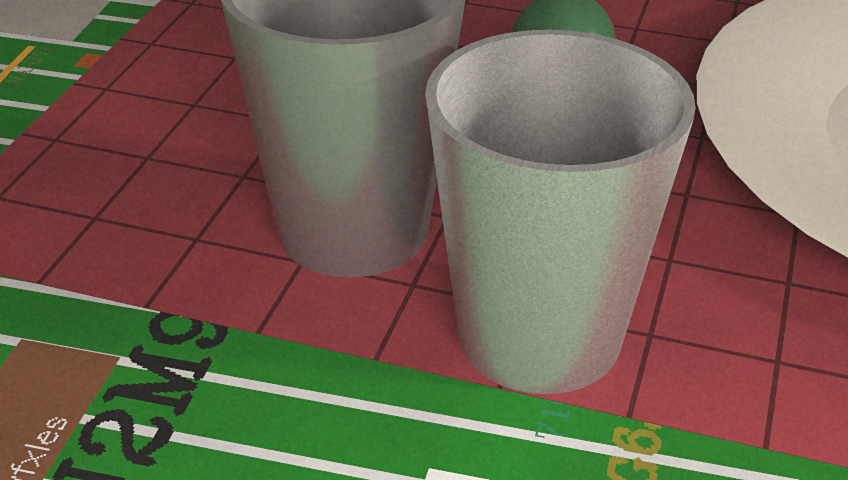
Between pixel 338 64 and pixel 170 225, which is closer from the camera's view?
pixel 338 64

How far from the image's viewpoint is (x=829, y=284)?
0.418m

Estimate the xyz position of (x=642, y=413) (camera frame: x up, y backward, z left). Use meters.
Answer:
(-0.052, -0.371, -0.065)

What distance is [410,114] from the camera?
37.9cm

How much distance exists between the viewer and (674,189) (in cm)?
46.1

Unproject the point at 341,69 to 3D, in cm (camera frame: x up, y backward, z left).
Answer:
(4.9, -35.9, 2.4)

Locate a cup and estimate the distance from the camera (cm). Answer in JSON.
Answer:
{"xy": [552, 224], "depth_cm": 32.7}

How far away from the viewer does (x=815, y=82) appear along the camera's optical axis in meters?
0.508

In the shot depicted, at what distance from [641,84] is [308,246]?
124mm

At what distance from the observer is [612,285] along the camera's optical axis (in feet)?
1.146

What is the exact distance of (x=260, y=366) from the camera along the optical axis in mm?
386

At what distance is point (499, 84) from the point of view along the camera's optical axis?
37.3cm

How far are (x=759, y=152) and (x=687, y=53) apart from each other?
0.325ft

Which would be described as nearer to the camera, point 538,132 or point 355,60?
point 355,60

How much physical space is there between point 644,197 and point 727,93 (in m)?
0.172

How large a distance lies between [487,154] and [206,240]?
0.493 feet

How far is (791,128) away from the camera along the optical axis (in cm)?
47.7

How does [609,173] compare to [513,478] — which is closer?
[609,173]
